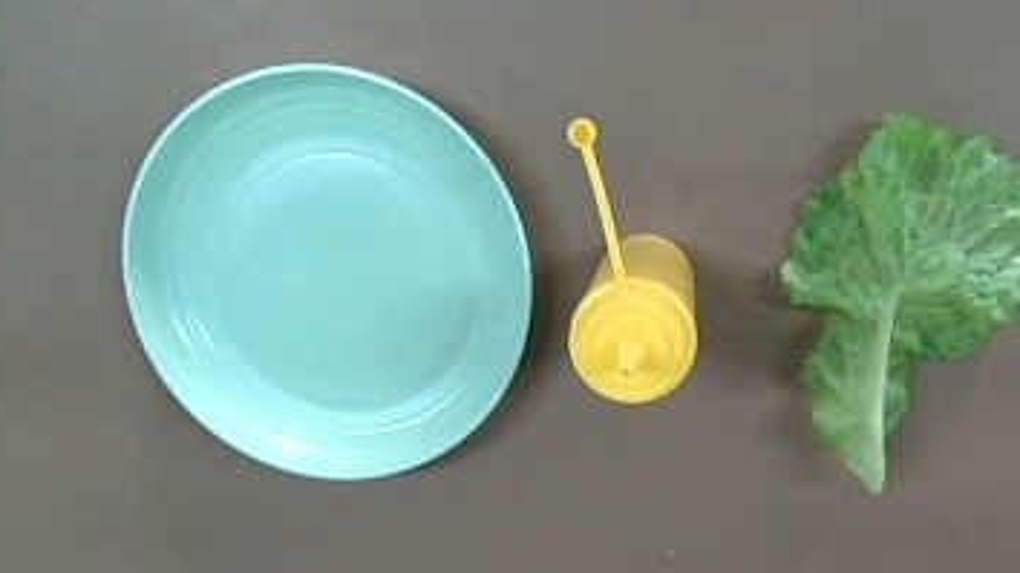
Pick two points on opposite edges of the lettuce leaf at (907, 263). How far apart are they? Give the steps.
Real size ≈ 14.1 cm
Opposite edges: (808, 389), (996, 152)
Apparent size = sqrt((996 - 808)^2 + (389 - 152)^2) = 303 px
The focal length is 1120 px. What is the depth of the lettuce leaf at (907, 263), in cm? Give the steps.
Distance from the camera = focal length * real size / apparent size = 1120 * 14.1 / 303 = 52.1 cm
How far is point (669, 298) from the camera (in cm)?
41.6
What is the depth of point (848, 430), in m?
0.533
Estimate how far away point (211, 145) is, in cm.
52.5
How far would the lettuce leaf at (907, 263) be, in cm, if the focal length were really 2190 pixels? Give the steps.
Distance from the camera = focal length * real size / apparent size = 2190 * 14.1 / 303 = 101.9 cm
